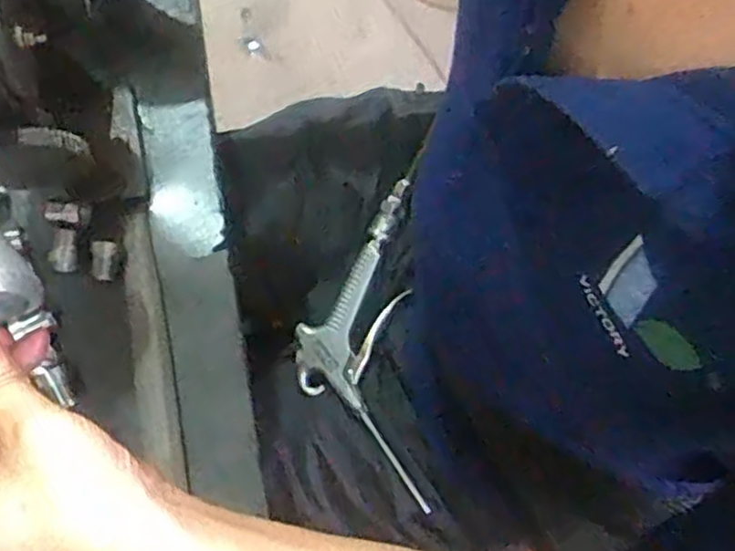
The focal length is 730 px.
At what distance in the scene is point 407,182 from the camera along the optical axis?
0.568 meters

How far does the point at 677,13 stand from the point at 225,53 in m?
1.061

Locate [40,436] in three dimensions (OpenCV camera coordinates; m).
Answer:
(-0.118, 0.058, 0.263)

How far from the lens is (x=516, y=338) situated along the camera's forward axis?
510 mm

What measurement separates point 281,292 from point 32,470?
33.9cm

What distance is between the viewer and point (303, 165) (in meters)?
0.576

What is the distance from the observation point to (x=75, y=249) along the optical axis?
0.453 m

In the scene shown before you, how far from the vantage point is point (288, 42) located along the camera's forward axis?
1205 millimetres

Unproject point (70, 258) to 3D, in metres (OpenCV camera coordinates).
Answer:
(-0.185, -0.011, 0.453)

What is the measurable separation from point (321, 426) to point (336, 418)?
0.51 inches

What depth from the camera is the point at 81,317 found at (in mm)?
462

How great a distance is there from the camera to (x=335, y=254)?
1.887ft

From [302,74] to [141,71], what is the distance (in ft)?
2.399

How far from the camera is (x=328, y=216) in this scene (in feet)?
1.852

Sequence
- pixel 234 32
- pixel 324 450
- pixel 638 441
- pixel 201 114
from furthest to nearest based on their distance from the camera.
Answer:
pixel 234 32
pixel 324 450
pixel 201 114
pixel 638 441

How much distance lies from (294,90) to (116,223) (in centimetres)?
81.0

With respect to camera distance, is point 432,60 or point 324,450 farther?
point 432,60

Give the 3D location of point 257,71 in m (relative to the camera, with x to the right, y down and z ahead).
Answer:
(-0.183, -0.338, 1.204)

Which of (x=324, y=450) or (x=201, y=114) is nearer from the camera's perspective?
(x=201, y=114)

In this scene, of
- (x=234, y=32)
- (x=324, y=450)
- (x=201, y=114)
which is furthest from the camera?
(x=234, y=32)

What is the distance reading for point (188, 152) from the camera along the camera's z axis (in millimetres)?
495

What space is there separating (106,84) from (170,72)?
0.158 feet

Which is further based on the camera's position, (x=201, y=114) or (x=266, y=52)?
(x=266, y=52)
